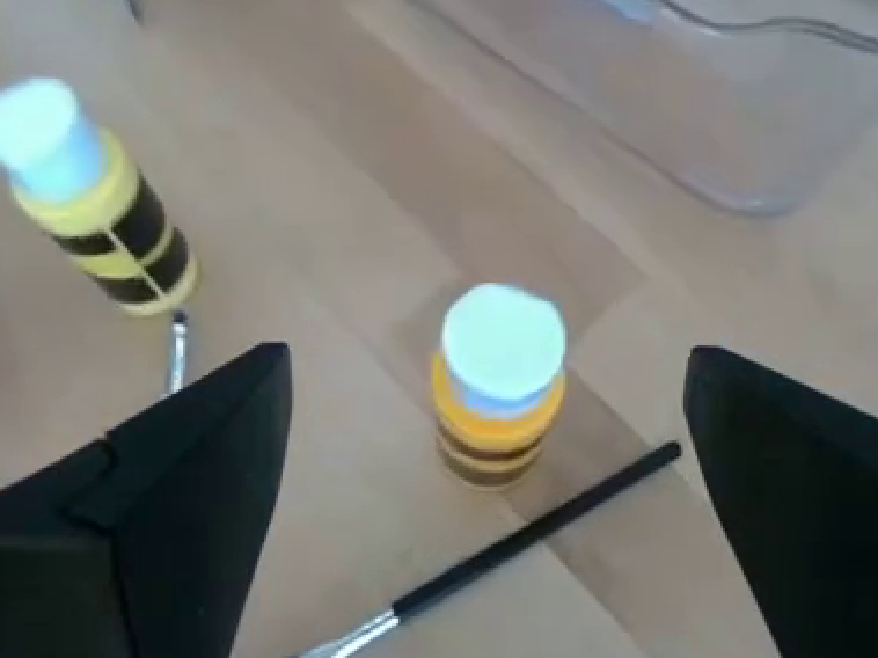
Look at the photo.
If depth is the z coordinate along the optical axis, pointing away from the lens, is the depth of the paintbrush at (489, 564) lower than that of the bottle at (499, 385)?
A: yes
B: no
B
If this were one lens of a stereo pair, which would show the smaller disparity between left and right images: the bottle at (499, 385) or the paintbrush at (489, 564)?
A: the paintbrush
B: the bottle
A
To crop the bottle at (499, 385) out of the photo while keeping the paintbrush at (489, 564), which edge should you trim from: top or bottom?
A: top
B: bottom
A
